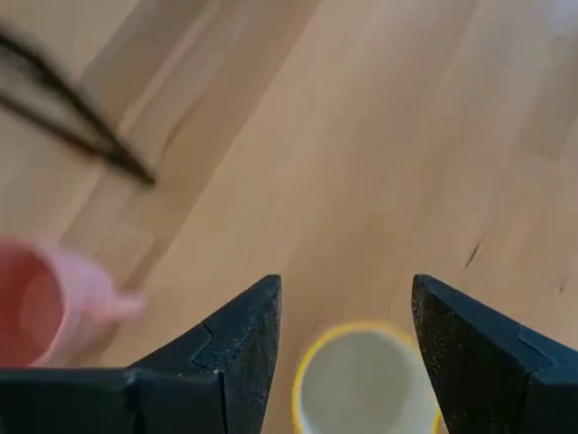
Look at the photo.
**Give the two-axis move, ignoring depth, that centers the gripper on the pink mug. (in centimetres) Reply in plain English.**
About 23.3 cm to the left and 10.4 cm down.

**From the fingertips, how far forward (along the gripper axis) is the pink mug? (in centimetres) Reply in plain English.**
16.1 cm forward.

